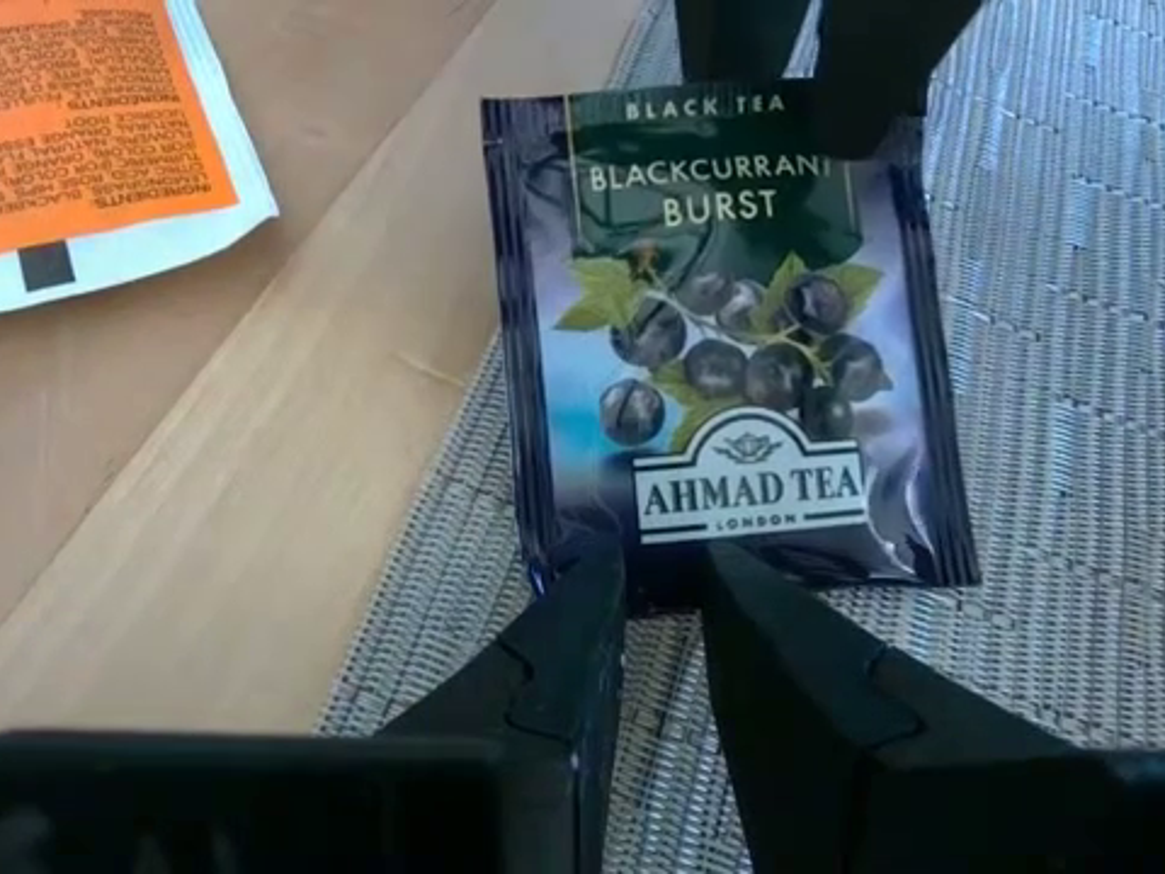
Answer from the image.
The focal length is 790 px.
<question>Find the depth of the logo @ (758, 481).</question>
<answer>108 millimetres</answer>
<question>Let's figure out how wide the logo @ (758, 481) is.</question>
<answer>17 millimetres</answer>
